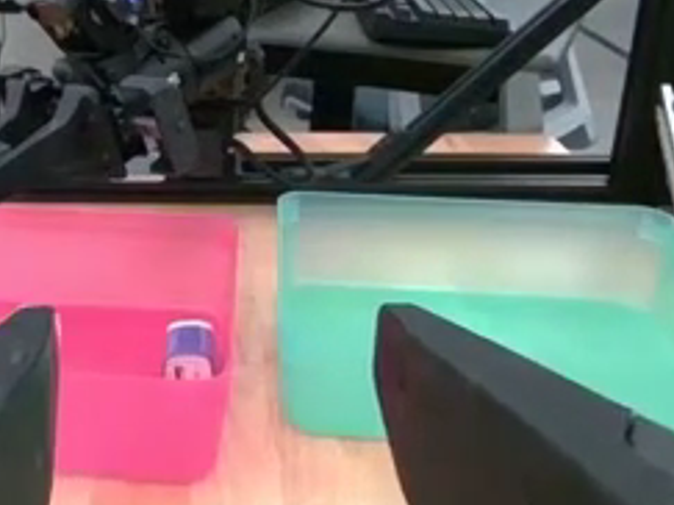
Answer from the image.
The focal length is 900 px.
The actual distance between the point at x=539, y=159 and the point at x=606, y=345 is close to 27.1cm.
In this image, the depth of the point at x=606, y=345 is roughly 61.7cm.
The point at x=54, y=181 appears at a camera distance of 49.9cm.
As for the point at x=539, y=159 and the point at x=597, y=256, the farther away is the point at x=539, y=159.
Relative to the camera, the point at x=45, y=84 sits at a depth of 53.1cm.
